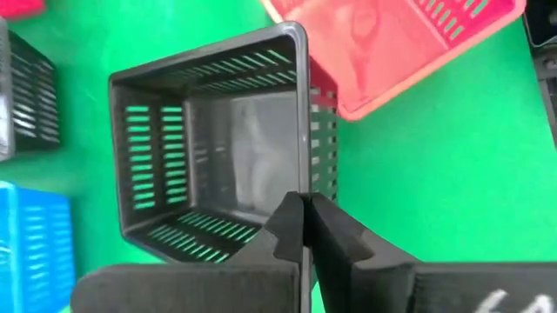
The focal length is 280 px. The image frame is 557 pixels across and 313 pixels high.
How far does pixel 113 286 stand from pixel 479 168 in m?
0.228

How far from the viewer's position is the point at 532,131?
19.2 cm

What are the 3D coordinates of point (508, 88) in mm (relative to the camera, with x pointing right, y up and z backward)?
(161, 51, -197)

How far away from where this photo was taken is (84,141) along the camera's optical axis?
251 mm

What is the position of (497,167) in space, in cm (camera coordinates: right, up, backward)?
(15.1, -0.5, -19.4)

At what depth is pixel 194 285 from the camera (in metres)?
0.035

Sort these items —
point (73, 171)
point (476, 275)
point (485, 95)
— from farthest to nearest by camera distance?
1. point (73, 171)
2. point (485, 95)
3. point (476, 275)

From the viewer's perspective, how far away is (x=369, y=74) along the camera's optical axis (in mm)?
212

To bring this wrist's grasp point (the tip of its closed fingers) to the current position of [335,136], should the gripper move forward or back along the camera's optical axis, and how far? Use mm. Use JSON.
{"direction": "forward", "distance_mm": 44}

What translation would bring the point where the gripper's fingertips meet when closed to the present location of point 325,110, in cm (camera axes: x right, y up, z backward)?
(1.2, 4.3, -2.7)

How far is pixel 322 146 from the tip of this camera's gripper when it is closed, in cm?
3.5

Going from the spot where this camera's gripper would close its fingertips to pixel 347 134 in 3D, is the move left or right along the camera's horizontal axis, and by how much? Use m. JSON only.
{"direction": "right", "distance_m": 0.041}

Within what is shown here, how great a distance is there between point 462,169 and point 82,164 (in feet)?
1.018

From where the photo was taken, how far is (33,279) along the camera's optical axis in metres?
0.205

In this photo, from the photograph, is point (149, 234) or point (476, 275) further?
point (149, 234)

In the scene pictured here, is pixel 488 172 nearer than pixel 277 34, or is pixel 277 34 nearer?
pixel 277 34

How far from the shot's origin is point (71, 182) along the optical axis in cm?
24.9

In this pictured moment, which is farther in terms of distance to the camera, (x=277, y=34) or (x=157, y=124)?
(x=157, y=124)

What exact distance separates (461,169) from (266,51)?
0.536 feet

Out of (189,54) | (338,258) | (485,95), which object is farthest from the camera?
(485,95)

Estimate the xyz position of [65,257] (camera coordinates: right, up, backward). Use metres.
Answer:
(-0.182, -0.083, -0.236)

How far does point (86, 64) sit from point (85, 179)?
0.348 ft

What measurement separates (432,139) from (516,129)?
5.6cm

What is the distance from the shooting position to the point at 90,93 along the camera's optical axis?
0.834 feet

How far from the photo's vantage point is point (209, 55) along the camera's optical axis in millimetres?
128

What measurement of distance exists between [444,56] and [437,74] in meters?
0.062

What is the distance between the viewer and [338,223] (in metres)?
0.078
